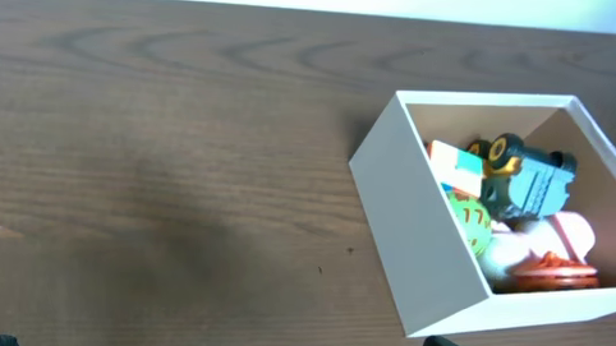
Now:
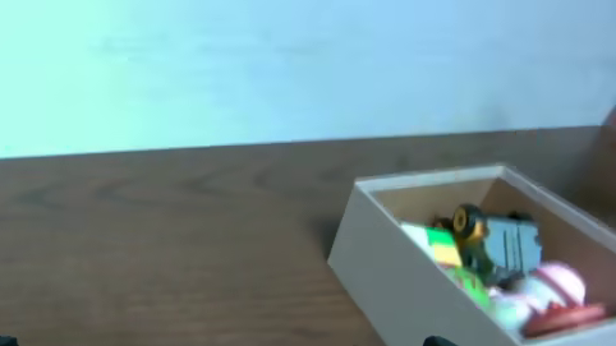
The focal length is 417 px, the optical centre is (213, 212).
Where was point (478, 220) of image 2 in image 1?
[516, 154]
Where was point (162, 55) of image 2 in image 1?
out of view
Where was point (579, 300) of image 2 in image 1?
[580, 255]
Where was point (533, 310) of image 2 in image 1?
[531, 254]
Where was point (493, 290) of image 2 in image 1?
[501, 225]
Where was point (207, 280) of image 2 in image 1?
[226, 160]
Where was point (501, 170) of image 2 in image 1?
[570, 101]
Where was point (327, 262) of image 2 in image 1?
[348, 163]
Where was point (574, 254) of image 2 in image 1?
[598, 210]
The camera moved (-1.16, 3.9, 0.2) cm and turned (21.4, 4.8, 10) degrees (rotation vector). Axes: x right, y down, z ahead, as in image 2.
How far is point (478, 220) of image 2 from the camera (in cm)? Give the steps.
Match in image 1: (516, 154)
Lens distortion: small
With the camera's turn undone = (516, 154) rotated by (-21.4, -4.8, -10) degrees = (464, 263)
Parallax in y = 263 − 220 = 43 px
Pixels from centre = 263 − 212 = 51 px
Depth = (focal length × move down − pixels from centre × move ahead) / parallax = (417 × 3.9 − 51 × 0.2) / 43 = (1626.3 − 10.2) / 43 = 1616.1 / 43 = 37.6 cm
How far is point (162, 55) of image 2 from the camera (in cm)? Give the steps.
Match in image 1: out of view, so can't triangulate
Depth by eye ≈ 52.4 cm
